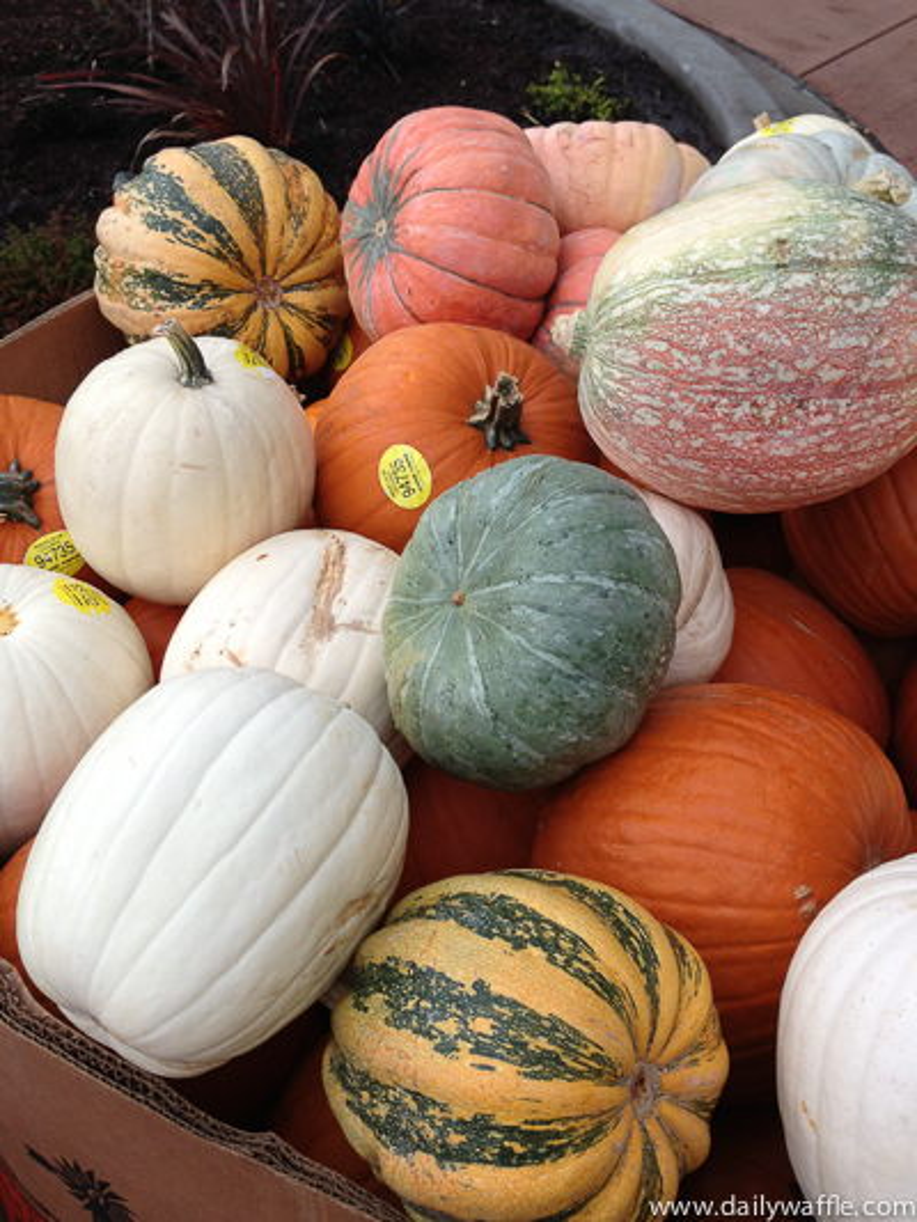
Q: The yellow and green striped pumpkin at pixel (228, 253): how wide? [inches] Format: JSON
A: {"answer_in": 9.5}
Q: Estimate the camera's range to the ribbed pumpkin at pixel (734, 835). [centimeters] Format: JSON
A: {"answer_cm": 87.6}
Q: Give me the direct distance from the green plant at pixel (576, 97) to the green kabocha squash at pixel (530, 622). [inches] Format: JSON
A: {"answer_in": 55.6}
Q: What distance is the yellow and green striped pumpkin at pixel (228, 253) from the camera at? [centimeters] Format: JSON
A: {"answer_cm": 123.2}
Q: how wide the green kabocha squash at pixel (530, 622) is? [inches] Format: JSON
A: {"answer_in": 8.7}
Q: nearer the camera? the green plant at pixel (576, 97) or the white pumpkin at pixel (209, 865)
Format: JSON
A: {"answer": "white pumpkin"}
